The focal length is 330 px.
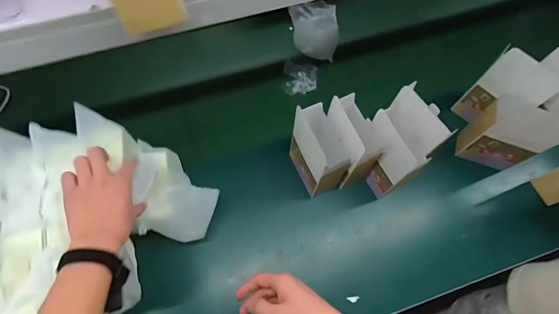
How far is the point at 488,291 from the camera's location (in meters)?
0.829

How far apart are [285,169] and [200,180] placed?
0.628 feet

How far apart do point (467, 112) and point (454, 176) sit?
6.29 inches

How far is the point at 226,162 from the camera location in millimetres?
754

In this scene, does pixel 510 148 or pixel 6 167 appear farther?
pixel 510 148

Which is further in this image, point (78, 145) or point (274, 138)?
point (274, 138)

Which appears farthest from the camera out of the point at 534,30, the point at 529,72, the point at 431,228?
the point at 534,30

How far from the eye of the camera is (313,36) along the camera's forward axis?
2.930 feet

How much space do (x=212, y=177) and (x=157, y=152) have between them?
0.135 m

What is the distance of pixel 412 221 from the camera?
78.5 centimetres

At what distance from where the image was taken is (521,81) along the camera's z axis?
0.647 meters

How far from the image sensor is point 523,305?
0.680 meters

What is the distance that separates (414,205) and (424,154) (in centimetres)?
21.1

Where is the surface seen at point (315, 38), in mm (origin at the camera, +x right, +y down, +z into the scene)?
(95, -318, 892)

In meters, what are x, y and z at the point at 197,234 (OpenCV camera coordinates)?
(-0.160, 0.150, 0.647)

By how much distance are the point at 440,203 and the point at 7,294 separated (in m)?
0.824

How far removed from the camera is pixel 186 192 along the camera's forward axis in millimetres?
657

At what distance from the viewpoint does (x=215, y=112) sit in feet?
2.519

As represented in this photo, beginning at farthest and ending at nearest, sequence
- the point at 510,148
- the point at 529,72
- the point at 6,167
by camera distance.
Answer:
the point at 510,148 > the point at 529,72 > the point at 6,167

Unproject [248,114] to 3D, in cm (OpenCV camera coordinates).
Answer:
(-7.1, -9.8, 76.4)

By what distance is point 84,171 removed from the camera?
1.551ft

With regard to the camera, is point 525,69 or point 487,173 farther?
point 487,173

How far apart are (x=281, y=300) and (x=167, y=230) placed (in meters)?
0.310
